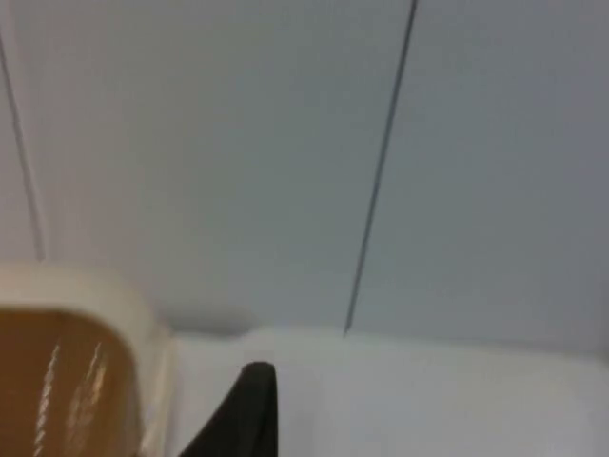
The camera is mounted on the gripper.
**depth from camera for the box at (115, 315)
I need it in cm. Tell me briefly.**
Close to 43.0 cm.

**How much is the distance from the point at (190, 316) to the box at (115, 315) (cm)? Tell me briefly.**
It's about 37.2 cm.

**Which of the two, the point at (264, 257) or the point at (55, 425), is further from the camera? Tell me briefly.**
The point at (264, 257) is deeper.

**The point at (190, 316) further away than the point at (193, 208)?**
yes

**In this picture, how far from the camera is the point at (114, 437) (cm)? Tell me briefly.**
I'd say 43.5 cm.

